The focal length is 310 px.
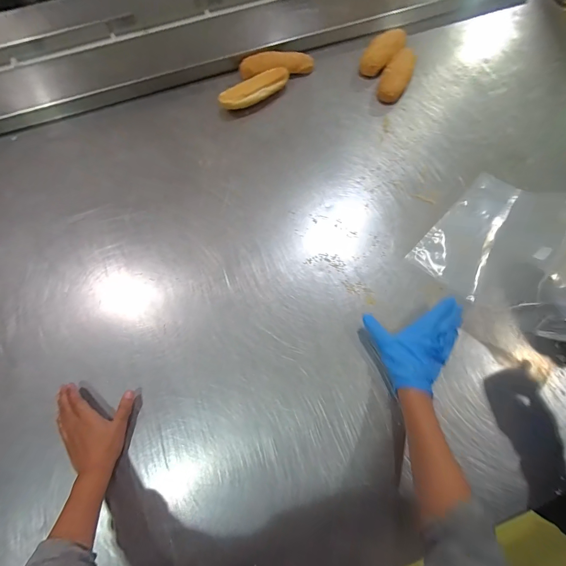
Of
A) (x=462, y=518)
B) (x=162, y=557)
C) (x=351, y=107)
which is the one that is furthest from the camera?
(x=351, y=107)

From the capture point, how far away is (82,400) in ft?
1.602

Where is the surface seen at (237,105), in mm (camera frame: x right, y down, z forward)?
(-108, -418, 719)

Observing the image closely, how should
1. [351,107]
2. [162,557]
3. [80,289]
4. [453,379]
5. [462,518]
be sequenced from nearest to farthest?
[462,518] < [162,557] < [453,379] < [80,289] < [351,107]

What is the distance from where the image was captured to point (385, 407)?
48.6 centimetres

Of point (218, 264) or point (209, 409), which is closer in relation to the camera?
point (209, 409)

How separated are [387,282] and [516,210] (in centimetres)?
24.6

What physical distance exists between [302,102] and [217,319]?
1.851 ft

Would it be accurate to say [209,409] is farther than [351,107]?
No

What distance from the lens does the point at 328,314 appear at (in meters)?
0.558

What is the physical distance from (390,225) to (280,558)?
0.569 metres

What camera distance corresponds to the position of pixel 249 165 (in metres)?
0.695

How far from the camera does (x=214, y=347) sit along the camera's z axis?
541 millimetres

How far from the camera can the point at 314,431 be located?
48.6 centimetres

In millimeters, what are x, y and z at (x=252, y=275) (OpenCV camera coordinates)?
(-58, -14, 584)

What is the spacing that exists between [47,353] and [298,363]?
453mm

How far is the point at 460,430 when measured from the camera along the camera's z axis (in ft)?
1.585

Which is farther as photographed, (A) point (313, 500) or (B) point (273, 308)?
(B) point (273, 308)

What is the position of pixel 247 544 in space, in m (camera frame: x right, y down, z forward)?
(-0.050, 0.370, 0.432)

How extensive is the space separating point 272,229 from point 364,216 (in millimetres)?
188

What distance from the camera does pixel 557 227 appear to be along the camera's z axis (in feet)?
1.629

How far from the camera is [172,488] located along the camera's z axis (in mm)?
459

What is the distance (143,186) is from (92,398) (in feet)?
1.446
